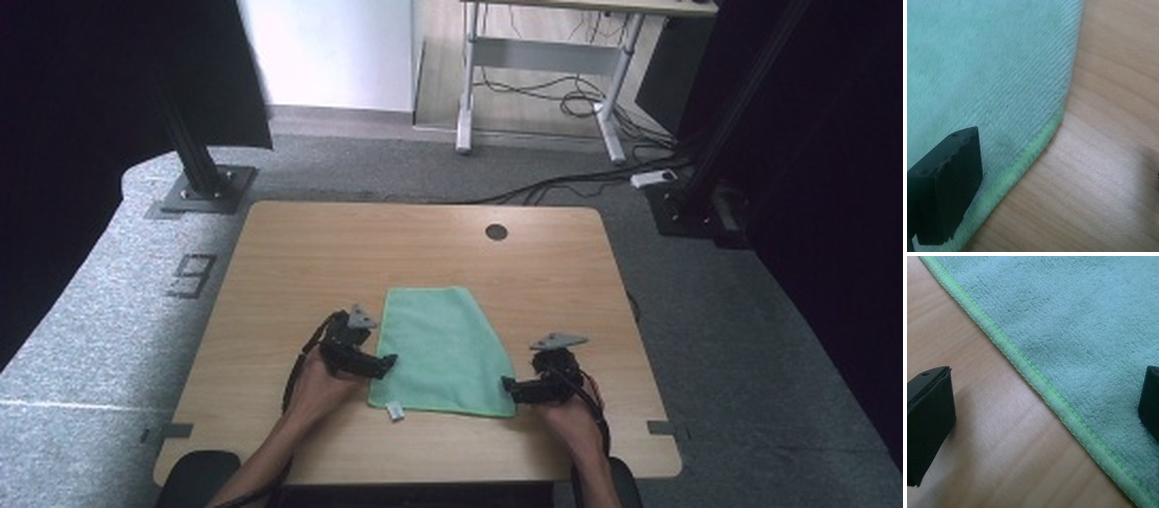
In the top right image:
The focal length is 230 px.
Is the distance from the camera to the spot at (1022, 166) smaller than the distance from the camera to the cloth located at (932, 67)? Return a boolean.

True

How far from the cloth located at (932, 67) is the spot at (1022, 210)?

3.5 inches

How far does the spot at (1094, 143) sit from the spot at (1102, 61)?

2.0 inches

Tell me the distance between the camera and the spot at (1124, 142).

4.3 inches

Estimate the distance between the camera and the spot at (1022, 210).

4.0 inches

